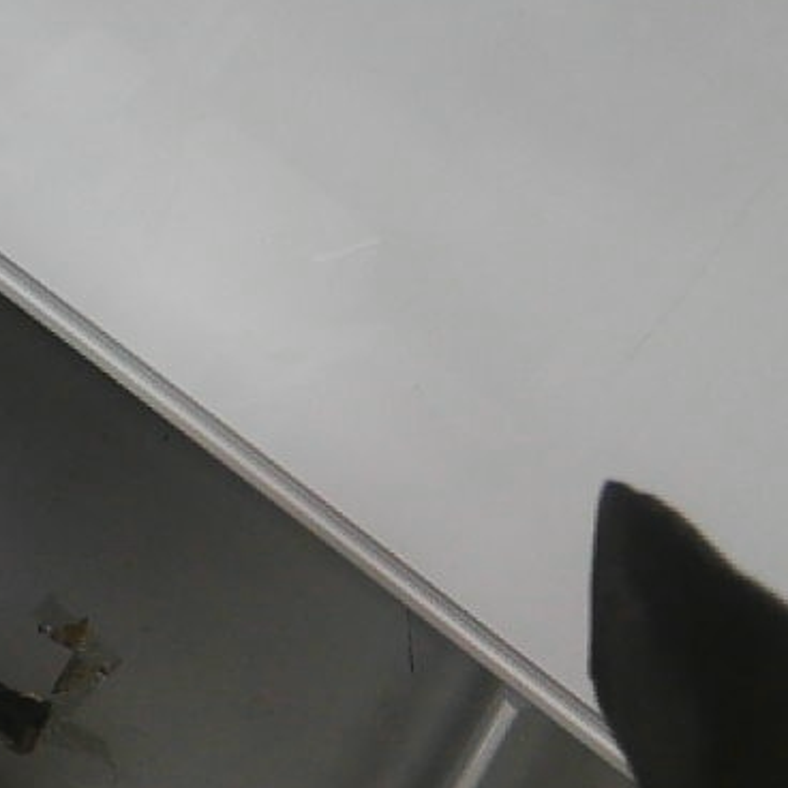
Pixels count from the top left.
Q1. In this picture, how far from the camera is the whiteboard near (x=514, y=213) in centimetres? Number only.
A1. 36.0

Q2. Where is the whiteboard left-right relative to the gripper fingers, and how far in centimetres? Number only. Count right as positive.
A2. +7.9

